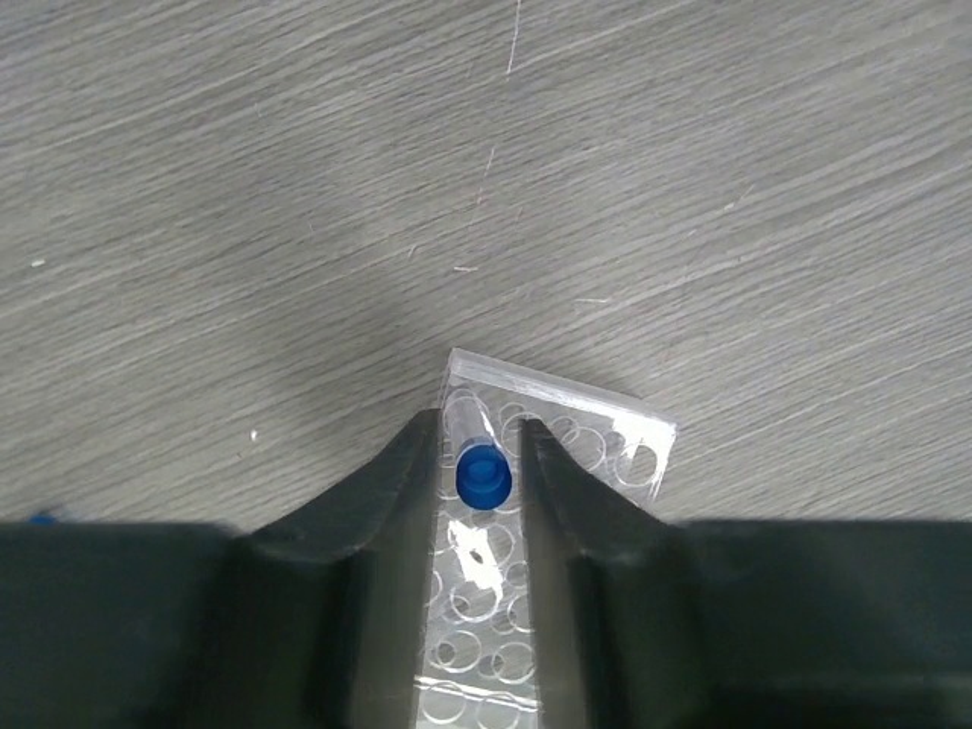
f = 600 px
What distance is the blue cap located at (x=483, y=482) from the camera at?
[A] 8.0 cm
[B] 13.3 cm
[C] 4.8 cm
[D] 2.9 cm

[B] 13.3 cm

